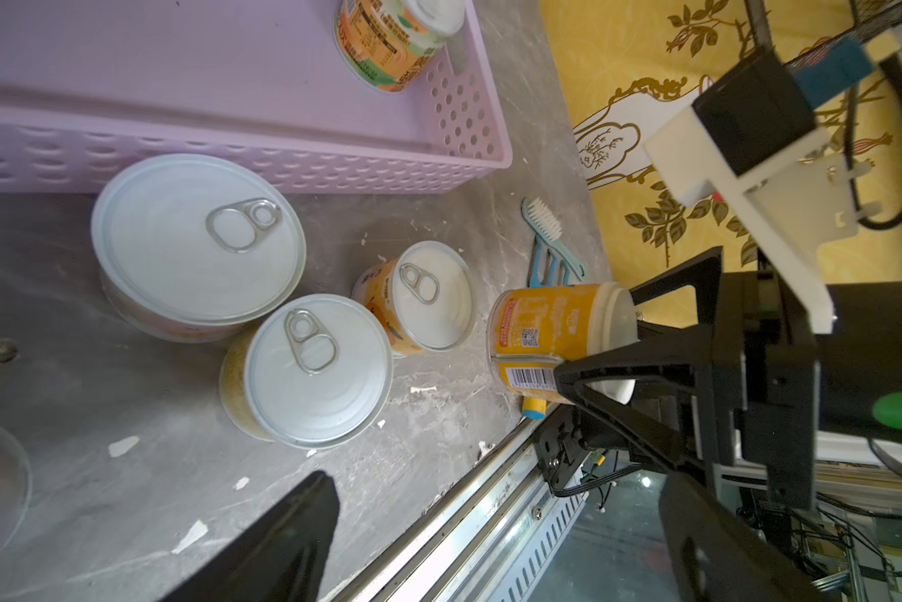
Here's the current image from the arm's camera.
distance camera the small brush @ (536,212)
450 mm.
Would moving the gripper 210 mm in its pointing direction leave it still before the lavender basket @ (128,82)?
No.
which direction should the robot hand go, and how much, to face the lavender basket straight on
Left 203 mm, up 102 mm.
distance left right from fingers to the small brush?
Right 58 mm.
